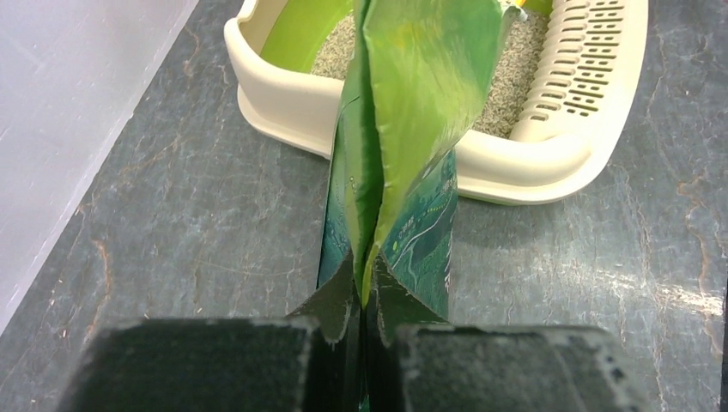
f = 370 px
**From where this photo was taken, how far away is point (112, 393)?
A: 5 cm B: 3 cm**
B

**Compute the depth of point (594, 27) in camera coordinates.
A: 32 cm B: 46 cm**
A

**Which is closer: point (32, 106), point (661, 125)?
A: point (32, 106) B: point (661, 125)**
B

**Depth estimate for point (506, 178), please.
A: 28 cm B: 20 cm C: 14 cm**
A

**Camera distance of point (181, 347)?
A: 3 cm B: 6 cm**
A

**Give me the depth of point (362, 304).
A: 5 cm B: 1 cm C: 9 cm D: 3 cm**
C

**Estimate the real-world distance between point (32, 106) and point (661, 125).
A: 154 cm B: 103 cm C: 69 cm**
C

